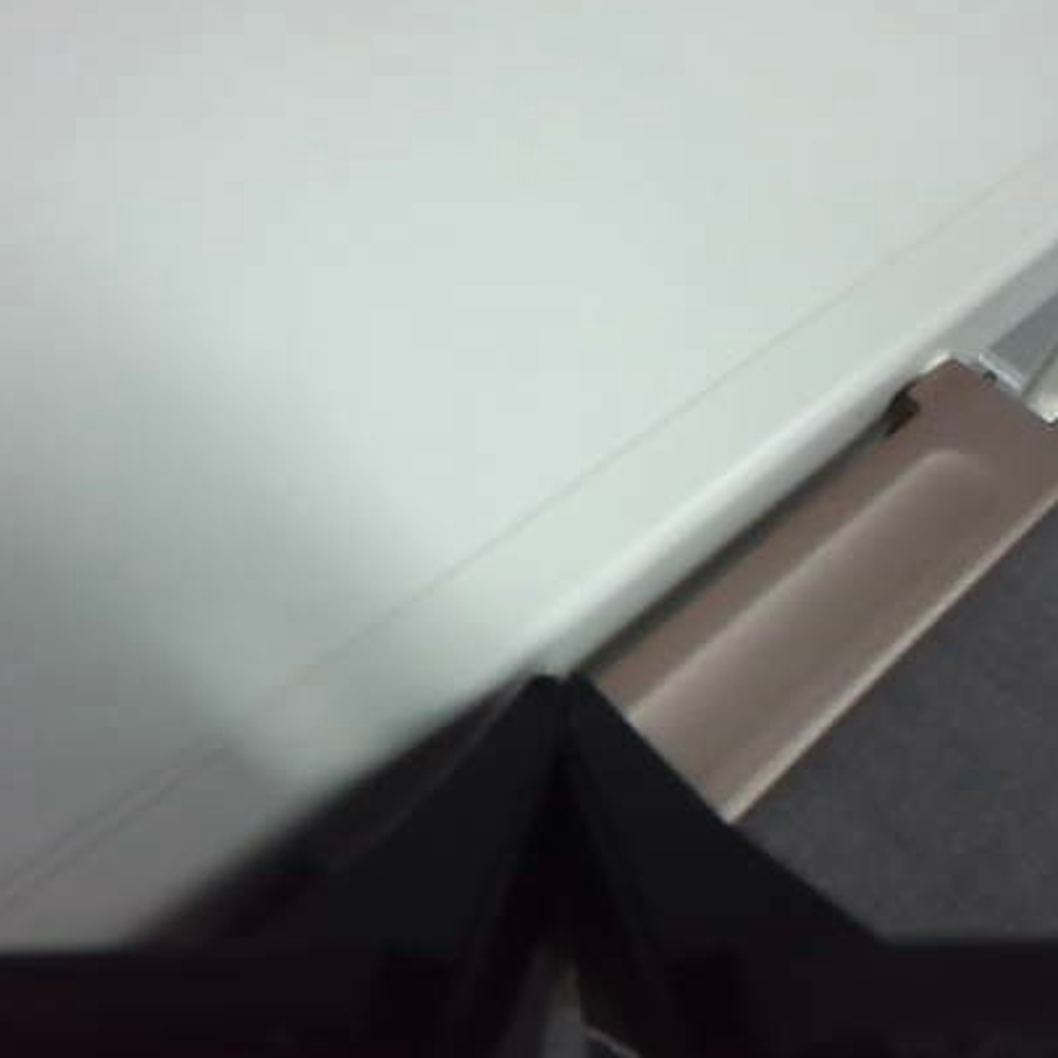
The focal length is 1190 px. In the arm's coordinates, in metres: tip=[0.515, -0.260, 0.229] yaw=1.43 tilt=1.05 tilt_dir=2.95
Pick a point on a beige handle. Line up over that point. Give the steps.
Beige handle: at (867, 584)
Where the gripper would land: (568, 763)
Error right in the image ≈ 0.042 m
Error up in the image ≈ 0.033 m
Image right, in the arm's axes = (cos(yaw), sin(yaw)) = (cos(1.43), sin(1.43)) = (0.140, 0.990)
Image up, in the arm's axes = (-sin(yaw), cos(yaw)) = (-0.990, 0.140)
Move = error right × image right + error up × image up = 0.042 × (0.140, 0.990) + 0.033 × (-0.990, 0.140) = (-0.027, 0.046) m
New position = tip + move = (0.515, -0.260) + (-0.027, 0.046) = (0.488, -0.214) m
Length of the move = √((-0.027)² + 0.046²) = 0.053 m
Lined up to begin with (within 0.02 m)? 0.053 ≥ 0.02, so no
